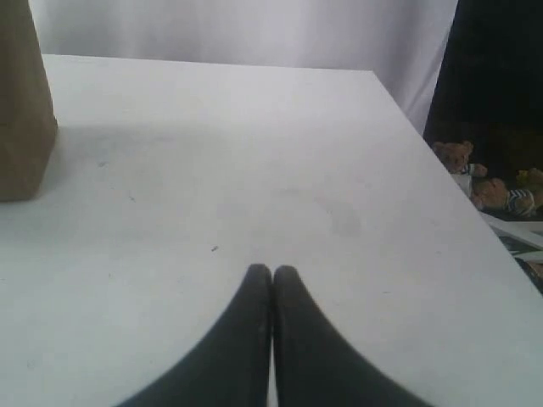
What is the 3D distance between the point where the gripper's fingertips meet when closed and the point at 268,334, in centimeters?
3.0

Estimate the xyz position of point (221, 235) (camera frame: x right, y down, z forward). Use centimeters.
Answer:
(-4.4, 4.4, 36.7)

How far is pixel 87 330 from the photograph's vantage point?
28.3cm

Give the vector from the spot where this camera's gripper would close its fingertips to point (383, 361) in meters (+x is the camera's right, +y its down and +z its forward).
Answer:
(0.077, 0.087, 0.163)

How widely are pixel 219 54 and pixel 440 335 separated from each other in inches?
24.20

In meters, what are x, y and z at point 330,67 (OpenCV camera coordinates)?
(0.113, -0.224, 0.796)

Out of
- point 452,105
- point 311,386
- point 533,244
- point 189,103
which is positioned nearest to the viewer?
point 311,386

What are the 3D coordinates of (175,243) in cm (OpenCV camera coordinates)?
(-8.1, 5.0, 35.5)

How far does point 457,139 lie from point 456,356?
1.648m

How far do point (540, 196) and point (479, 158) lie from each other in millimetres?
261

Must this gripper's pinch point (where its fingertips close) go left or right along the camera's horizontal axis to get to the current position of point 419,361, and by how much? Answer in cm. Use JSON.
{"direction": "right", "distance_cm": 10.1}

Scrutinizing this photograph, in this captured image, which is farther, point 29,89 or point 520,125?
point 520,125

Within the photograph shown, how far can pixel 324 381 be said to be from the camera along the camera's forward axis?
0.213 ft

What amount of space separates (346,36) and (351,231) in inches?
19.41

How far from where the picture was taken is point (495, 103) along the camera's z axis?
1876mm

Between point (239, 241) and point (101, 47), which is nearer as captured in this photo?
point (239, 241)

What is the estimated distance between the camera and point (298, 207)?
1.338ft

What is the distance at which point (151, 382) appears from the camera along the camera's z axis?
259 millimetres

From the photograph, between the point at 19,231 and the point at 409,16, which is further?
the point at 409,16

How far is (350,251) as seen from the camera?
36.6 centimetres

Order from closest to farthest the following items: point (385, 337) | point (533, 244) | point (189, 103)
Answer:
point (385, 337), point (189, 103), point (533, 244)

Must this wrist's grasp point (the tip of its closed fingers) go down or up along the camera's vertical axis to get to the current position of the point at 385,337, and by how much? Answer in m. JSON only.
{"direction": "down", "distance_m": 0.076}

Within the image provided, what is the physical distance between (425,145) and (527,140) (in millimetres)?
1605

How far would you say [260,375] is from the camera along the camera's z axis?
6.8cm

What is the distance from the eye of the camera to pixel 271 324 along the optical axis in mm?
94

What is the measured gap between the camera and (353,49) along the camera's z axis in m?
0.777

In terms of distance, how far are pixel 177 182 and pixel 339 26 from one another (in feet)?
1.594
